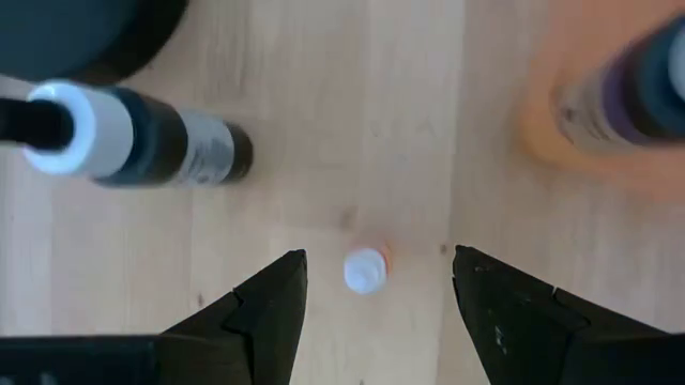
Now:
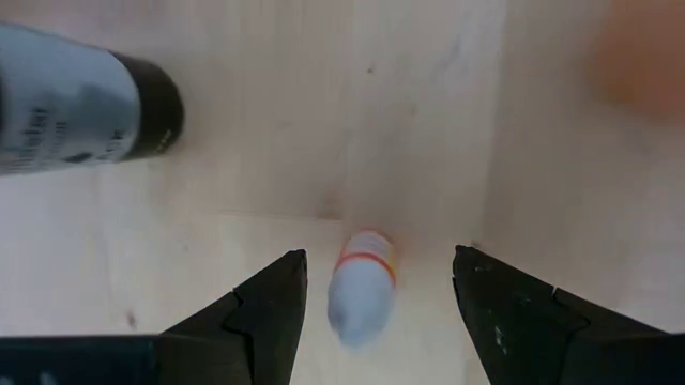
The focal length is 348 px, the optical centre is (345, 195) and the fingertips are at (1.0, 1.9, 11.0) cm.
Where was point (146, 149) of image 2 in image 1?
[232, 176]
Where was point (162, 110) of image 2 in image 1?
[242, 153]
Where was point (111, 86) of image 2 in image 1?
[223, 138]
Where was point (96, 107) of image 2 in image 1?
[216, 150]
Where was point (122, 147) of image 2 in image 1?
[222, 174]
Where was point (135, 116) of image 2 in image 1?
[231, 156]
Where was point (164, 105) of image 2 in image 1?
[243, 149]
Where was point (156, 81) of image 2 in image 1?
[241, 136]
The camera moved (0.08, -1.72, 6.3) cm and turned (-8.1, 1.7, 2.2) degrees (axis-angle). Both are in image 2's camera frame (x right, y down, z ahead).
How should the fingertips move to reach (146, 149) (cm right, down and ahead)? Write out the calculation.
In image 1: (232, 176)
Lens distortion: small
Without the rotation = (232, 176) rotated by (8.1, -1.7, -2.2) degrees = (217, 130)
Parallax in x = 217 - 146 = 71 px
Pixels from centre = 217 - 345 = -128 px
Depth = (focal length * move right - pixels from centre * move ahead) / parallax = (348 * 0.08 - (-128) * 6.3) / 71 = (27.84 - (-806.4)) / 71 = 834.24 / 71 = 11.7 cm
Right of the camera = (x - centre x) * depth / focal length = (146 - 345) * 11.7 / 348 = -6.7 cm
Down from the camera = (y - centre y) * depth / focal length = (149 - 195) * 11.7 / 348 = -1.5 cm
Offset = (right, down, depth) - fingertips = (-6.7, -1.5, 11.7) - (1.0, 1.9, 11.0) = (-7.7, -3.4, 0.7) cm
Is that point where the fingertips would close? no
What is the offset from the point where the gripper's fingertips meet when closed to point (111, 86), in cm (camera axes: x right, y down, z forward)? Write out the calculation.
In image 1: (223, 138)
Lens distortion: small
Without the rotation = (223, 138) rotated by (8.1, -1.7, -2.2) degrees = (204, 90)
Parallax in x = 204 - 111 = 93 px
Pixels from centre = 204 - 345 = -141 px
Depth = (focal length * move right - pixels from centre * move ahead) / parallax = (348 * 0.08 - (-141) * 6.3) / 93 = (27.84 - (-888.3)) / 93 = 916.14 / 93 = 9.9 cm
Right of the camera = (x - centre x) * depth / focal length = (111 - 345) * 9.9 / 348 = -6.7 cm
Down from the camera = (y - centre y) * depth / focal length = (86 - 195) * 9.9 / 348 = -3.1 cm
Offset = (right, down, depth) - fingertips = (-6.7, -3.1, 9.9) - (1.0, 1.9, 11.0) = (-7.7, -5.0, -1.1) cm
Is that point where the fingertips would close? no
